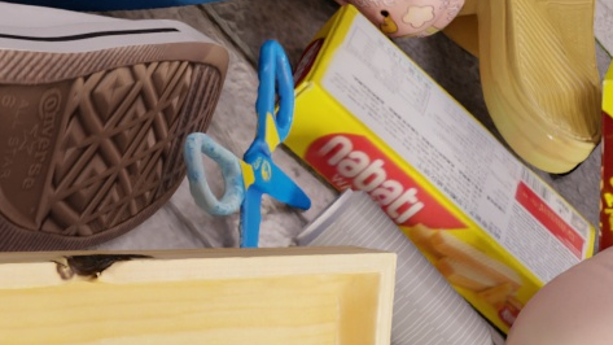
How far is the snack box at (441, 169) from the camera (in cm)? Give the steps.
Endpoints: (298, 57), (547, 282)
Actual span ~ 18.3 cm
Span in pixels = sqrt((547 - 298)**2 + (282 - 57)**2) = 336 px
Focal length ~ 1190 px
Depth = focal length * actual span / span in pixels = 1190 * 18.3 / 336 = 64.8 cm
